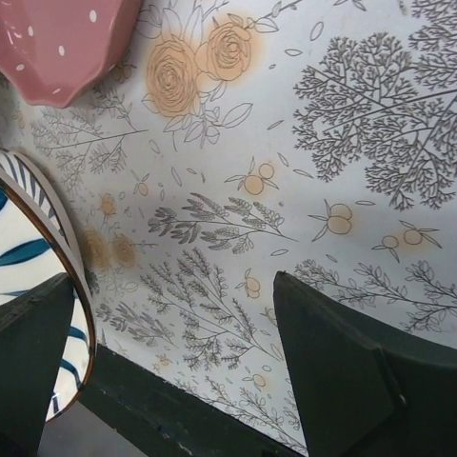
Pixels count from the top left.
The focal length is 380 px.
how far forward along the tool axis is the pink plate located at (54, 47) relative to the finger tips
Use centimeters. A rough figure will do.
19
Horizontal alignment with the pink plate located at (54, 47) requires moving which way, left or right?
left
